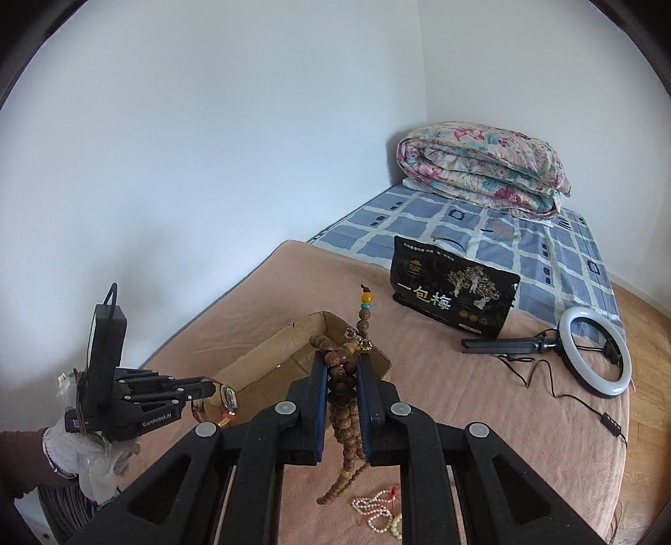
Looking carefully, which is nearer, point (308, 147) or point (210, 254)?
point (210, 254)

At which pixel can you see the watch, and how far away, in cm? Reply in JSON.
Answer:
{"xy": [228, 398], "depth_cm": 26.6}

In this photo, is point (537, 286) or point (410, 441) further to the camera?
point (537, 286)

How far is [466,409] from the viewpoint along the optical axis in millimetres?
336

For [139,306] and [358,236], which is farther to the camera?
[358,236]

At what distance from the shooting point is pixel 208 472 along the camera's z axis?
4.9 cm

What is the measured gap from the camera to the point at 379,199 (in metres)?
0.99

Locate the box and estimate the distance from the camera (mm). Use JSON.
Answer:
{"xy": [260, 360], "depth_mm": 404}

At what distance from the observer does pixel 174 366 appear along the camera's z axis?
43.6 cm

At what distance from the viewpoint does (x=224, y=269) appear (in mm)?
586

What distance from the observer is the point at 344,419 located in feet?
0.36

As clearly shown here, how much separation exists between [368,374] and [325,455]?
293mm

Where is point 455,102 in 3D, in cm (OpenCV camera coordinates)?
(64.5, -103.4, 102.1)

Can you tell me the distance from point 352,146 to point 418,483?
0.93 metres

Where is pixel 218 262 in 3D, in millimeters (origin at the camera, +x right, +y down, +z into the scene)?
(-280, -68, 564)

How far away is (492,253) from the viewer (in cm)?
65.8

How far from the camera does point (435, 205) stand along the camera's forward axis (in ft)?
3.00

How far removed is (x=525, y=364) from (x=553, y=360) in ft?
0.25

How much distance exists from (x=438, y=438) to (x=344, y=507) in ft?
1.00
